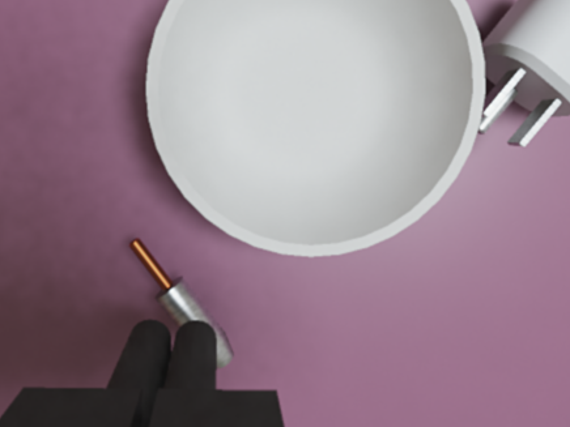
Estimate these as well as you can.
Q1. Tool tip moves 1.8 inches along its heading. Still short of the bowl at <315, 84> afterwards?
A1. no

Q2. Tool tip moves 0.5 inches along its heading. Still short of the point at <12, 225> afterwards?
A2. yes

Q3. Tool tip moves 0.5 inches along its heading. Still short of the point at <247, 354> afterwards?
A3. yes

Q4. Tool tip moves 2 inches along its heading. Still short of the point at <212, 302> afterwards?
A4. no

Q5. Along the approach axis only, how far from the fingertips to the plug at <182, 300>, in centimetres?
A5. Looks like 1.5 centimetres.

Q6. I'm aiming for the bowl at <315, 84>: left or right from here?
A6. Pretty sure it's right.

